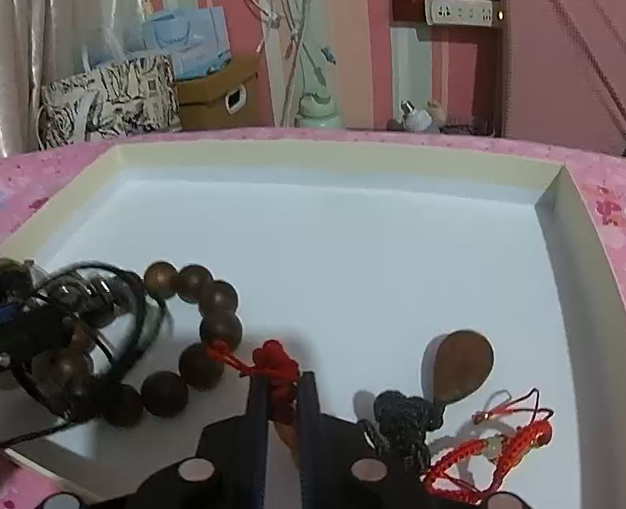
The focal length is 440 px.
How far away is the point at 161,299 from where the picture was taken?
0.213 metres

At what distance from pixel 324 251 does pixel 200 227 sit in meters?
0.084

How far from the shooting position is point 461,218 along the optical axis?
0.259 metres

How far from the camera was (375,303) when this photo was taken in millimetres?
210

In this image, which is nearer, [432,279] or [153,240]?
[432,279]

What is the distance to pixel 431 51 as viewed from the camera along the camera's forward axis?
0.878m

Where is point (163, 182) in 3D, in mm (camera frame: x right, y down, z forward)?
(-115, -57, 325)

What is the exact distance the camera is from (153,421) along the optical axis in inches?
6.39

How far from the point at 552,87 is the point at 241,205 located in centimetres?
74.5

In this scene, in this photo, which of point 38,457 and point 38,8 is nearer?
point 38,457

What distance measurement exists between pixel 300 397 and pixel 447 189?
20.7cm

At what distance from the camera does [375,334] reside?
194mm

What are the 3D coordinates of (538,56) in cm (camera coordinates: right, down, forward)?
(44.0, -38.2, 70.7)

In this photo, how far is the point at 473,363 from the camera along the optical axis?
16.6 centimetres

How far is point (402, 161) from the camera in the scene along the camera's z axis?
0.905 feet

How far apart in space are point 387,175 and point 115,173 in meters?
0.208

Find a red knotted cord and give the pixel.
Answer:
[275,366]

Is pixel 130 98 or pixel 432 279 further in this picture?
pixel 130 98
